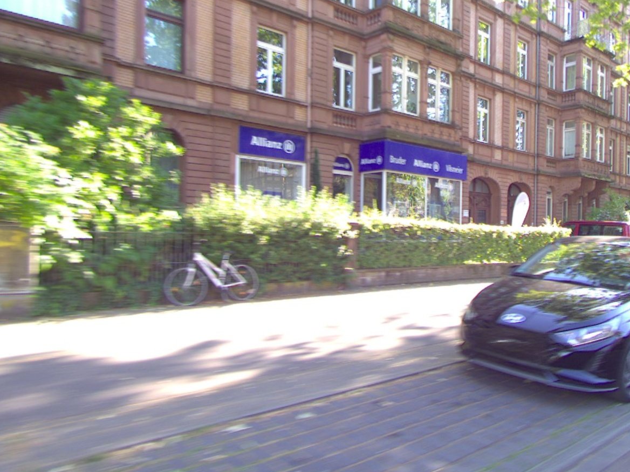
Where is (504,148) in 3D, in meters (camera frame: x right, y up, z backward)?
(9.65, 4.28, -26.53)

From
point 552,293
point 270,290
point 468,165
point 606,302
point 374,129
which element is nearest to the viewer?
point 606,302

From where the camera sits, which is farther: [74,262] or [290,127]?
[290,127]

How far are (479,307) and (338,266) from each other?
22.9 ft

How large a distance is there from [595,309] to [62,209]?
7.58m

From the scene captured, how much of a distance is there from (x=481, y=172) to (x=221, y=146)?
1383cm

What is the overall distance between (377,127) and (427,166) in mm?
2456

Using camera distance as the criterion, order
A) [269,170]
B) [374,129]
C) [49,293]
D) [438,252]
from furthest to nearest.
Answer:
[374,129]
[269,170]
[438,252]
[49,293]

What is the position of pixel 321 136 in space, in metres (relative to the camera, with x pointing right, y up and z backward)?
(0.26, 3.40, -18.98)

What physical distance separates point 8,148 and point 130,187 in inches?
90.7

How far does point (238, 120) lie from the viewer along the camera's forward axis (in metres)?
17.2

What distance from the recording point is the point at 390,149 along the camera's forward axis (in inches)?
753

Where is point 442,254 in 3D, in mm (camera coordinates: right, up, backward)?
(3407, -482, -14025)

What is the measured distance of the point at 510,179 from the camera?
2693cm

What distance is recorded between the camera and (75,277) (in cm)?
864

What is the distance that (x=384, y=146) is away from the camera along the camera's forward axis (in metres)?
19.0

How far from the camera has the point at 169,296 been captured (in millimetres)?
9405

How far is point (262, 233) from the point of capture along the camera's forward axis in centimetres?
1065

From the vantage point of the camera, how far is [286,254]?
10923mm

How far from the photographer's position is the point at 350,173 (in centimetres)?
2018

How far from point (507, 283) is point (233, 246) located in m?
5.99

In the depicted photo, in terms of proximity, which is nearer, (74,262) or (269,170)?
(74,262)
